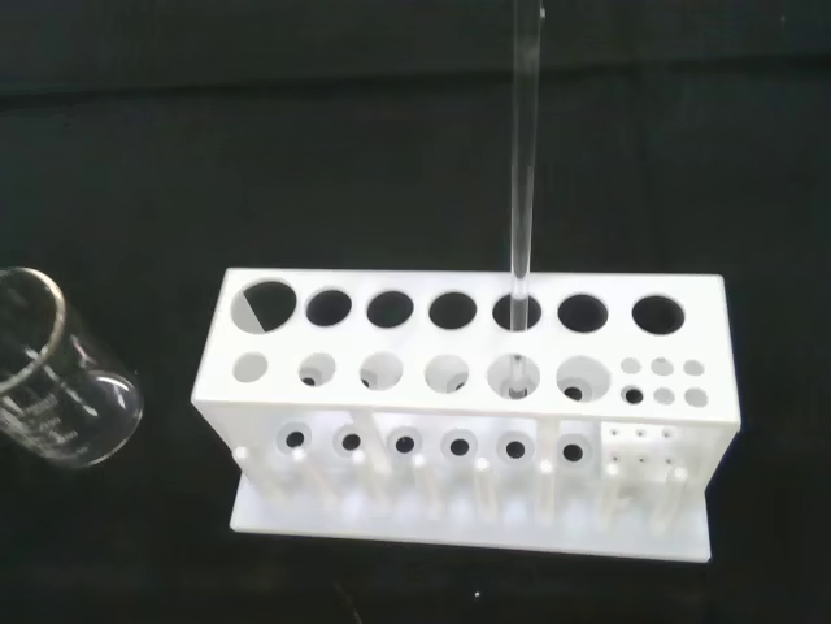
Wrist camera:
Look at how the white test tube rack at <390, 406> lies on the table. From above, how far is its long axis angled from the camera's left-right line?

around 6 degrees

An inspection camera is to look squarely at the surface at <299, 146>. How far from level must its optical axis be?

around 90 degrees

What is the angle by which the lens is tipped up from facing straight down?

around 33 degrees

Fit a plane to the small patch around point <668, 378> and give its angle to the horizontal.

around 1 degree

